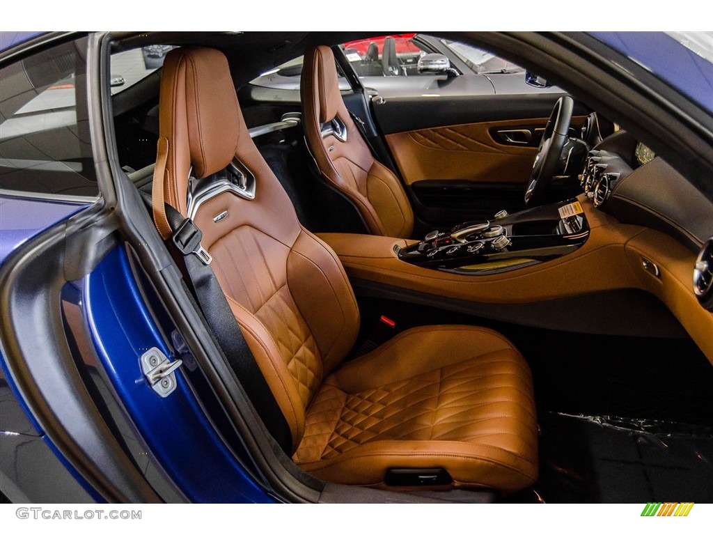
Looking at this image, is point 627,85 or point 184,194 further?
point 184,194

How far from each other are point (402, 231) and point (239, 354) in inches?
60.1

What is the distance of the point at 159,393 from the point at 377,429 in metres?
0.58

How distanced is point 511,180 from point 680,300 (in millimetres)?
1613

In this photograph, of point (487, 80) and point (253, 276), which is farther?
point (487, 80)

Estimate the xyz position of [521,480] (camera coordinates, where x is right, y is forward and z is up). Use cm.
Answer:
(34, 111, -44)

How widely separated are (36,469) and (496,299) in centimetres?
111

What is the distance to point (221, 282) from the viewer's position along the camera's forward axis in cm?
119

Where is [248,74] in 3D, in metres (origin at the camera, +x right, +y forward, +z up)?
(-0.33, 1.67, 0.59)

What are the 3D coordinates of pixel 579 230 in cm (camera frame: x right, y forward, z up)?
(56, 137, 9)

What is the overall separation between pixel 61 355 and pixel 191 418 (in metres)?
0.27

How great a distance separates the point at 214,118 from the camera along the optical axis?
3.77ft

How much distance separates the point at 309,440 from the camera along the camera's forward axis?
137 centimetres

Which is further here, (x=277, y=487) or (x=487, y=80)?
(x=487, y=80)

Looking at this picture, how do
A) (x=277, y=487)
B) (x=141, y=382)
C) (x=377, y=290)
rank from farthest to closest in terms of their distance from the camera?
1. (x=377, y=290)
2. (x=277, y=487)
3. (x=141, y=382)

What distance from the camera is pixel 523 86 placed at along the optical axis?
2609mm

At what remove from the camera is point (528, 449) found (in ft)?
3.80

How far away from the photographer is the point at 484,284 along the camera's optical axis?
1487 millimetres

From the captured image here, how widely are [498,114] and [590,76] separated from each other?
6.41ft

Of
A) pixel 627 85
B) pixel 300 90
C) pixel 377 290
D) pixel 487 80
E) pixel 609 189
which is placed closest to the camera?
pixel 627 85

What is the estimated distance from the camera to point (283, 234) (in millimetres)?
1416

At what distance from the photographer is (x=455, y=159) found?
8.77 ft

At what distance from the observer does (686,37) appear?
0.77m
